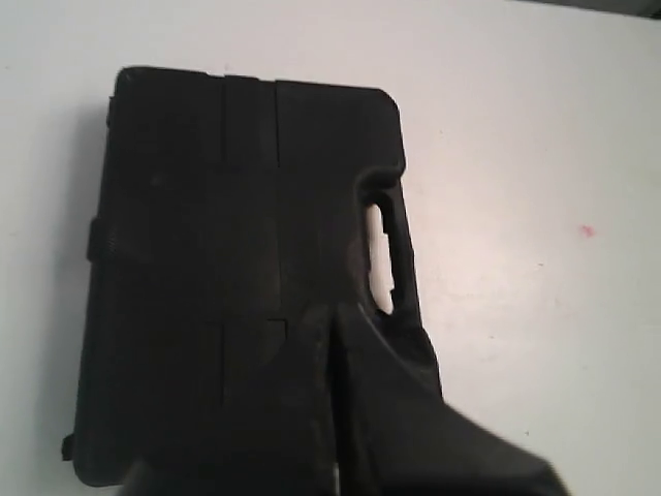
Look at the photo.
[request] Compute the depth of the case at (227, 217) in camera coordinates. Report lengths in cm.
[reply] 32.0 cm from the camera.
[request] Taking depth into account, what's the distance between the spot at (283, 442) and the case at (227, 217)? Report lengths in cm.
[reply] Approximately 26.7 cm.
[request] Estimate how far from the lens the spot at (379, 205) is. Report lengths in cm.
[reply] Maybe 37.3 cm.
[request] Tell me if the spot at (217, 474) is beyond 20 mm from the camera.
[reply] yes
